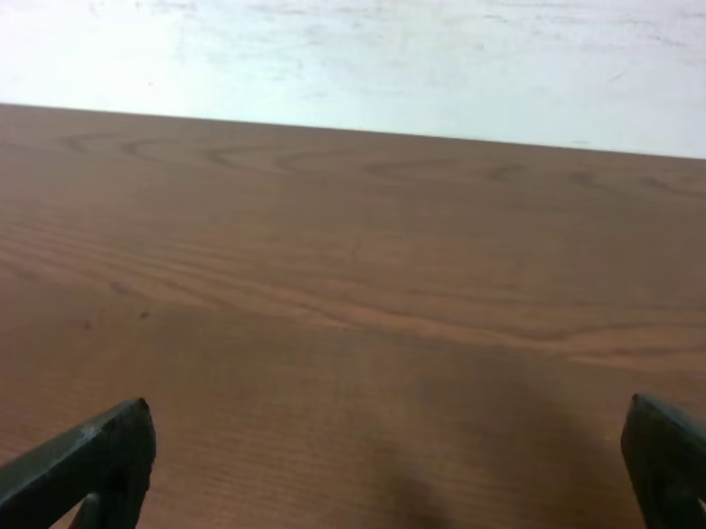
(1) What distance is point 684,503 from the camera at, in centimeters?
Solution: 7.8 cm, roughly.
(2) What's the distance from my viewpoint to the scuffed white wall seen at 390,60, in centimeters?
Solution: Its depth is about 56.1 cm.
(3) From the camera, how far is point 421,87, in centimeters?
Solution: Approximately 57.0 cm.
(4) From where the camera is, is point 455,91 the more distant one compared to point 440,415? (Y/N)
Solution: Y
(5) Note to self: check how much farther point 234,263 is from the camera than point 502,353. Measure in centimeters.
Solution: Point 234,263 is farther by 9.2 cm.
(6) depth of point 508,122
Measure in centimeters.
Solution: Maybe 56.7 cm.
